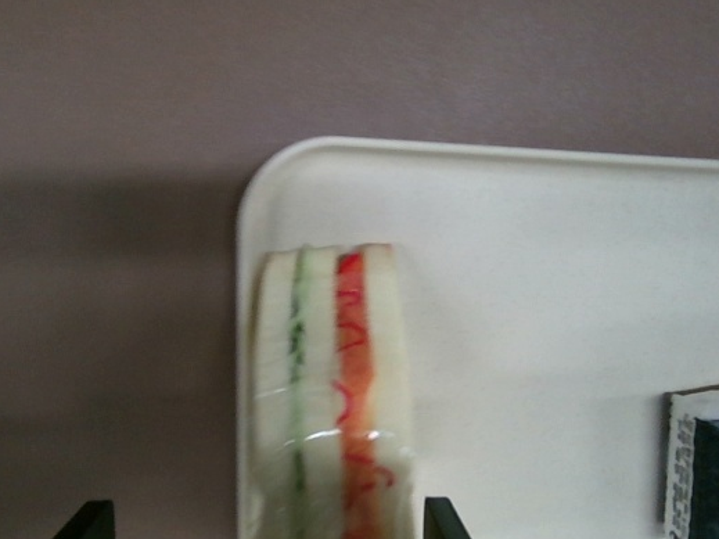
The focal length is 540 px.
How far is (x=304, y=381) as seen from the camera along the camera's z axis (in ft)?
0.549

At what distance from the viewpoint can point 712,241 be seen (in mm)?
225

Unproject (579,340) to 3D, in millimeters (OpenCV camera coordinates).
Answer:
(93, 30, 229)

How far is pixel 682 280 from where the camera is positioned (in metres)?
0.228

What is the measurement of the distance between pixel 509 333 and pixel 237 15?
160mm

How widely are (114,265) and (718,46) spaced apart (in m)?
0.244

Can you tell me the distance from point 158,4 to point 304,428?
0.152m

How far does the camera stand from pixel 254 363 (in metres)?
0.176

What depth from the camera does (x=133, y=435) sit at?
21.9cm

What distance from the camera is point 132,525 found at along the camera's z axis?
227mm

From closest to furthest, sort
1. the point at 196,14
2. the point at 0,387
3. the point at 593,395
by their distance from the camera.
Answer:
the point at 196,14 < the point at 0,387 < the point at 593,395

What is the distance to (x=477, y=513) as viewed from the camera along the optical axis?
0.795ft

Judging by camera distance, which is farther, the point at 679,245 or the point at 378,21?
the point at 679,245

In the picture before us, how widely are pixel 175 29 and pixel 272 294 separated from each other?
0.099 meters

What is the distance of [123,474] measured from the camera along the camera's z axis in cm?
22.2

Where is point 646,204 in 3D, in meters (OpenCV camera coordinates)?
(0.115, -0.026, 0.219)

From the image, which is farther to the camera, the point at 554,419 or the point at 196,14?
the point at 554,419

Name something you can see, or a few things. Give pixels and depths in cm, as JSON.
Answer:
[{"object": "sandwich", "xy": [330, 426], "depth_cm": 16.1}]
